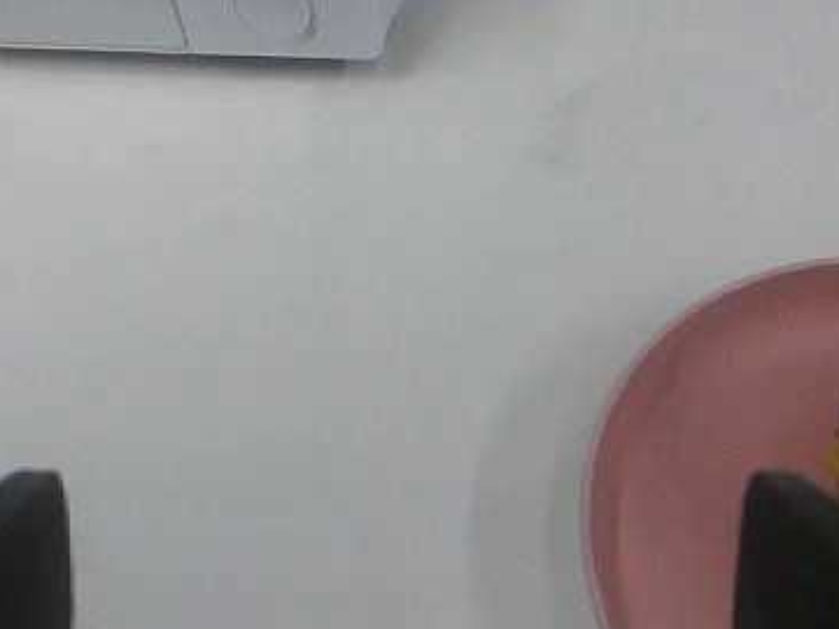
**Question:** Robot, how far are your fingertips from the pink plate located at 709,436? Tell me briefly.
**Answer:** 29.7 cm in a straight line.

